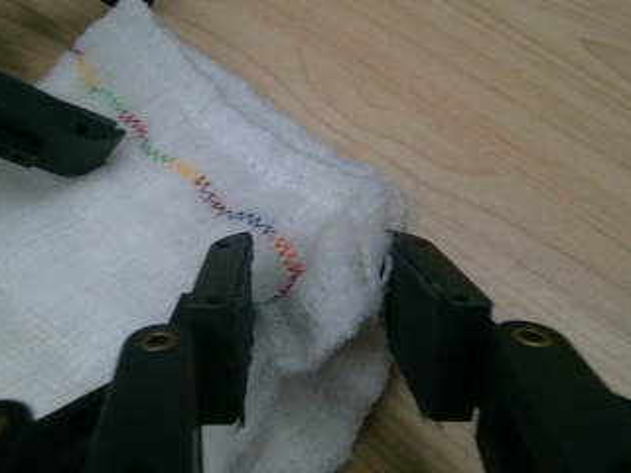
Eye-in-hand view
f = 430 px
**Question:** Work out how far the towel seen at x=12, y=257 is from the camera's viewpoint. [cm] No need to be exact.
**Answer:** 9cm

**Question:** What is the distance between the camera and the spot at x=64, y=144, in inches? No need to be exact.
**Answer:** 4in

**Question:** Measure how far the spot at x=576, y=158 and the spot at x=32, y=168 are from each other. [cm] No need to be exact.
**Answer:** 15cm

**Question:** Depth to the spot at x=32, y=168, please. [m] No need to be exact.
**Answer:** 0.11m

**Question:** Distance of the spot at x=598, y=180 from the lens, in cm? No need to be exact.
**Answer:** 13cm

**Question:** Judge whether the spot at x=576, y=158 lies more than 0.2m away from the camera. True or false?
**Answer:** False

